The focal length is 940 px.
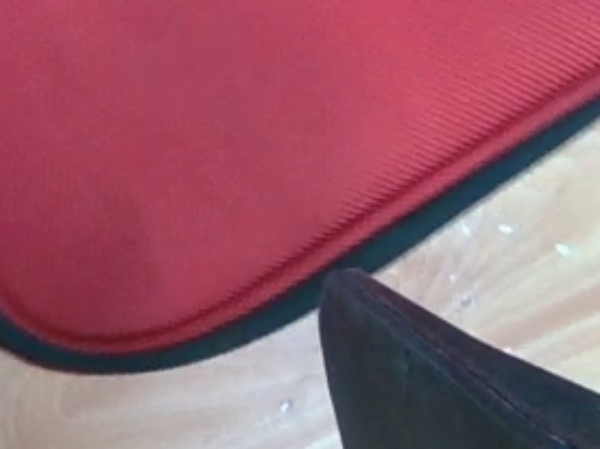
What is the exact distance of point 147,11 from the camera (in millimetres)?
204

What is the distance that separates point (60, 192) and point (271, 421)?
136 millimetres

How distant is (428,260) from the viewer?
328 mm

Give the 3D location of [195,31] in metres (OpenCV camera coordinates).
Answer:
(-0.023, -0.043, 0.208)

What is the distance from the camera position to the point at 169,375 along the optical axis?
298 mm

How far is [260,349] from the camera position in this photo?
30.8cm

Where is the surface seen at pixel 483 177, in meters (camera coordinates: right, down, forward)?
(0.040, -0.011, 0.233)

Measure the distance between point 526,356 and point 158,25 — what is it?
191 millimetres

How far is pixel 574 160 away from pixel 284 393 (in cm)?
12.8

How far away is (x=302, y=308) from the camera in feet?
0.723

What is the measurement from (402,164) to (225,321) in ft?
0.174

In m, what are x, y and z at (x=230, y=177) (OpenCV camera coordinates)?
(-0.016, -0.010, 0.211)

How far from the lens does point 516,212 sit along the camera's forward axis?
0.339 meters

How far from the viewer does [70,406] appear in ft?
0.941

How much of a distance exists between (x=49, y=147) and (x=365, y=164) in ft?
0.232

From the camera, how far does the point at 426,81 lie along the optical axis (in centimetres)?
22.4

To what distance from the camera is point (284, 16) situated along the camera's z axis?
21.4cm
